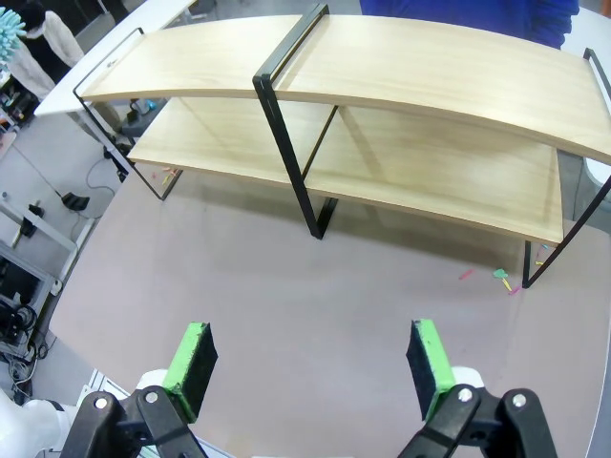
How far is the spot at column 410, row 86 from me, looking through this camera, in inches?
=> Approximately 12.6 in.
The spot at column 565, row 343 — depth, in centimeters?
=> Approximately 45.2 cm.
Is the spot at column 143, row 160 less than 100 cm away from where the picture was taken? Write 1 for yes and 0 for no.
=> 1
